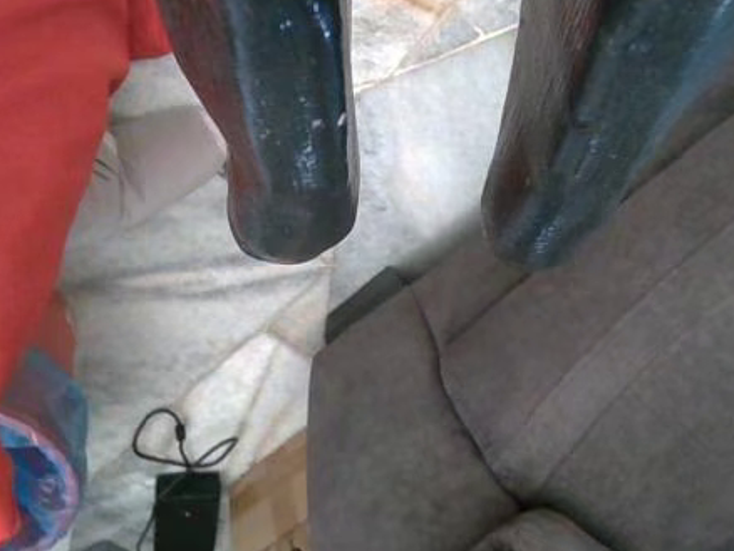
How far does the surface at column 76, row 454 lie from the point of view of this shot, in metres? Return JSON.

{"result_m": 0.67}

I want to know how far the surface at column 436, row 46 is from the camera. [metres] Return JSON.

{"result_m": 0.75}

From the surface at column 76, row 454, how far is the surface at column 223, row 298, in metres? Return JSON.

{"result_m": 0.29}

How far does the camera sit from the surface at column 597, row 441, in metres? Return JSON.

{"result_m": 0.56}

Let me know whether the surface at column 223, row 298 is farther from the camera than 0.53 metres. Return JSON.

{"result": true}

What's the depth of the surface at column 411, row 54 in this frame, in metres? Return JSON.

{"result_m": 0.75}

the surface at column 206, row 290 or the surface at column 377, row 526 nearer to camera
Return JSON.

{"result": "surface at column 377, row 526"}

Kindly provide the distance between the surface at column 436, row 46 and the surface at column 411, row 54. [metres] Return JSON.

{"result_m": 0.03}

